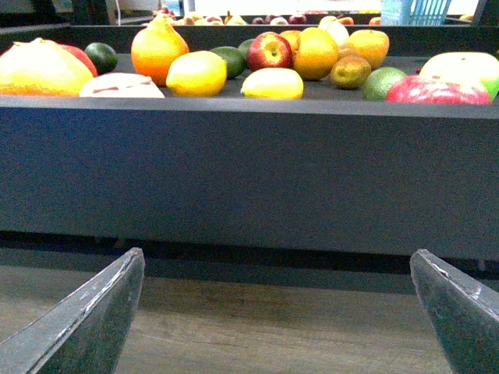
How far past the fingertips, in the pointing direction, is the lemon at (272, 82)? 34.4 cm
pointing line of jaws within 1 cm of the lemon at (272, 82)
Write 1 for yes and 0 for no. 0
